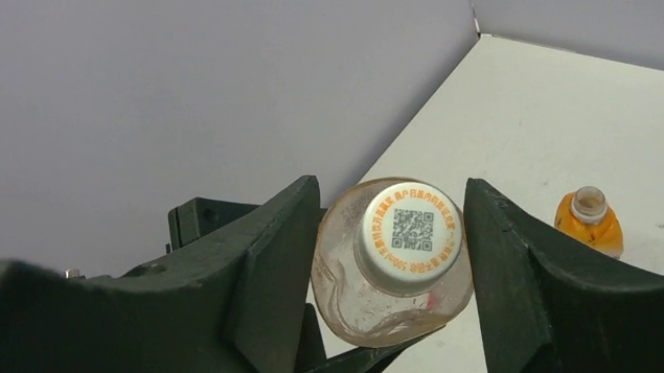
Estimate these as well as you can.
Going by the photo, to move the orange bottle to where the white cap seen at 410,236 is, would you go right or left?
Left.

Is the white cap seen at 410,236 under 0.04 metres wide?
Yes.

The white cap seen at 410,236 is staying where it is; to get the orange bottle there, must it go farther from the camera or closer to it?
Closer.

